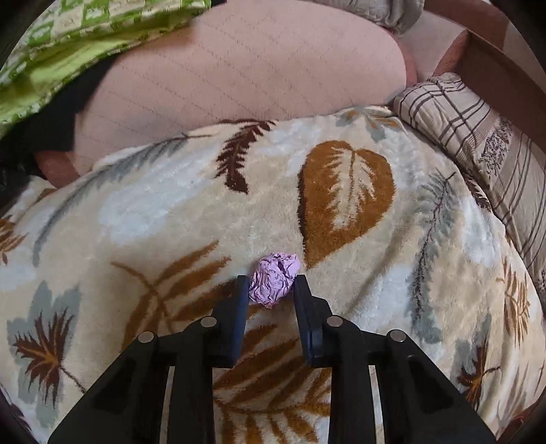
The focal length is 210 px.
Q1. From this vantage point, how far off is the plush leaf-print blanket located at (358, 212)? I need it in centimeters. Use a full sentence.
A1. The distance between the camera and the plush leaf-print blanket located at (358, 212) comes out to 17.1 centimetres.

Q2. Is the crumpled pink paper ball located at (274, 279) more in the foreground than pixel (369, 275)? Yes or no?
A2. yes

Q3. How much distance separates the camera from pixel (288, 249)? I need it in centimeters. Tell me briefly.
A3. Pixel (288, 249) lies at roughly 14.4 centimetres from the camera.

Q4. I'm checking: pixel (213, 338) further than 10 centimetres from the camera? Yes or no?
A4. no

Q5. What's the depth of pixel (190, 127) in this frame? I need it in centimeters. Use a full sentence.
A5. From where the picture was taken, pixel (190, 127) is about 23.1 centimetres away.

